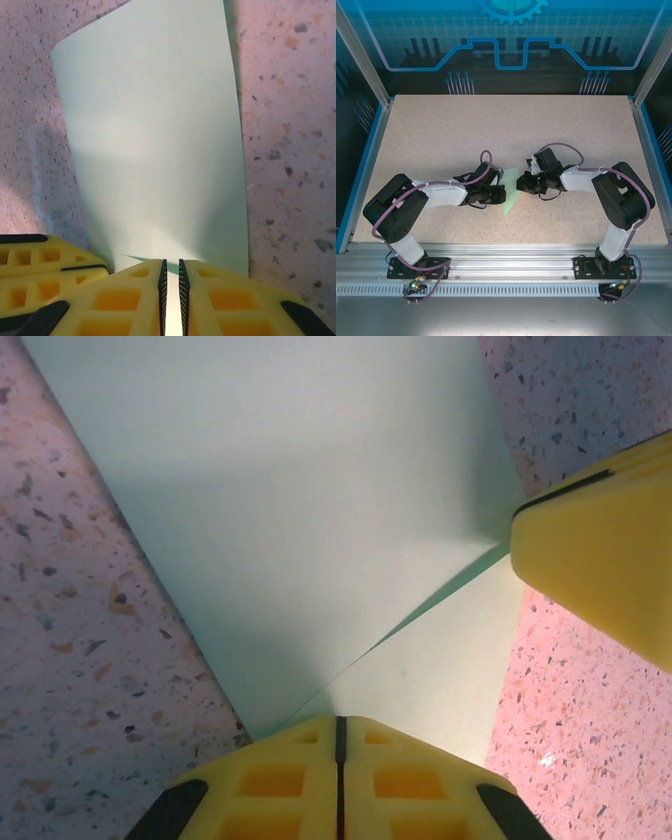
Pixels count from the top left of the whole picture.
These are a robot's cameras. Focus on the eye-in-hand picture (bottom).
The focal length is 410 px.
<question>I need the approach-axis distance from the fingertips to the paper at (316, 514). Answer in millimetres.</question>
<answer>About 20 mm.</answer>
